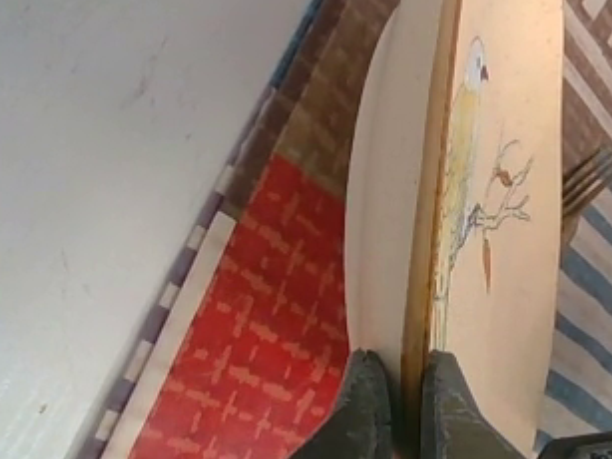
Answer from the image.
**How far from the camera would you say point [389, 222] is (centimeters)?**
Roughly 13.4 cm.

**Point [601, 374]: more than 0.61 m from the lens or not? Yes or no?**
No.

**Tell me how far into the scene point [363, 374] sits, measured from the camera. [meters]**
Roughly 0.127 m.

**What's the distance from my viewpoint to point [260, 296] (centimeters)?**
Roughly 23.1 cm.

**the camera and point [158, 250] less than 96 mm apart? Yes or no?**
No.

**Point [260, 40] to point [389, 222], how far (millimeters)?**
Roughly 112 mm.

